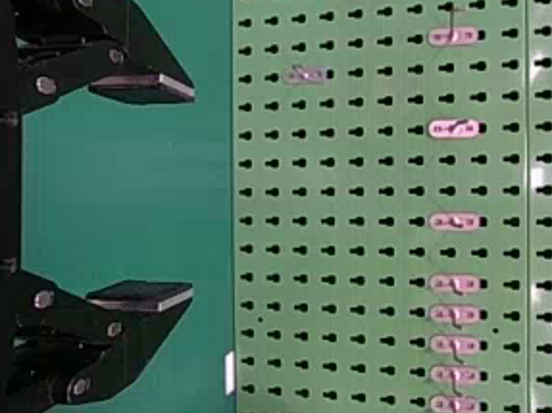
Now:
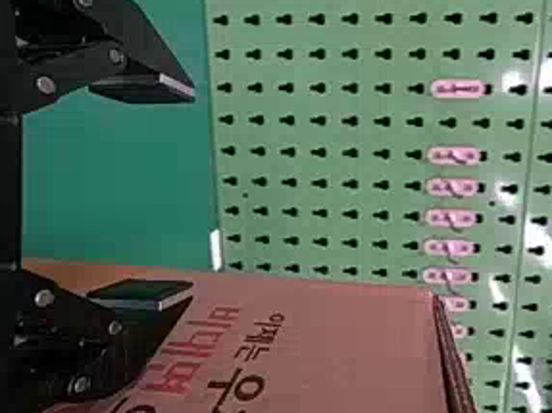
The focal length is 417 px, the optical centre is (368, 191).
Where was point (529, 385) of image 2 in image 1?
out of view
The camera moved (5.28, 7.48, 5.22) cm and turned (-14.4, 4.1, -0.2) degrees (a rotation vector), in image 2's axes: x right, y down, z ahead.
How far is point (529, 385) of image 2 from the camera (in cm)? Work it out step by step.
Match in image 1: out of view, so can't triangulate
Estimated depth ≈ 67.8 cm
